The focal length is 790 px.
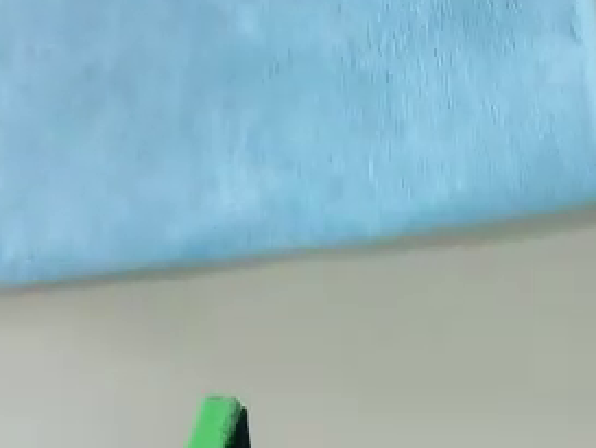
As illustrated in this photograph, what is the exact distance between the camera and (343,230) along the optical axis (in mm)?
313

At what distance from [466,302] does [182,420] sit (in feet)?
0.518

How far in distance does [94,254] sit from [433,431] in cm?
17.6

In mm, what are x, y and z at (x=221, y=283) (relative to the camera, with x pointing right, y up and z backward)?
(-34, -26, -345)

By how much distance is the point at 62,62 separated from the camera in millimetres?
353

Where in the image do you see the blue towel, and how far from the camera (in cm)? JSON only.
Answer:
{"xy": [265, 7], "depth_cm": 30.4}

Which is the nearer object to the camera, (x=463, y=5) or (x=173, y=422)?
(x=463, y=5)

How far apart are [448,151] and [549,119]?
0.130ft

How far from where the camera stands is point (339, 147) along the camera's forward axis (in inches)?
12.00

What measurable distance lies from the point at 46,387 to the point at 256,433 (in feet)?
0.426

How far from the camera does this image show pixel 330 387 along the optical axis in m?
0.335

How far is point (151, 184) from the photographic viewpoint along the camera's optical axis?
1.138 ft

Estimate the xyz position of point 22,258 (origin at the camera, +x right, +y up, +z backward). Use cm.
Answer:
(-14.3, -1.8, -39.4)

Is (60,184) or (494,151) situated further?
(60,184)

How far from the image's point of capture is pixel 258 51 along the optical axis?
1.015 ft

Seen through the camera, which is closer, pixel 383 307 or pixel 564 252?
pixel 564 252

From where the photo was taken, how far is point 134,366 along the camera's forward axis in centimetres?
38.0

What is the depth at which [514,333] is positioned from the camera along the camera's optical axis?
0.294 m
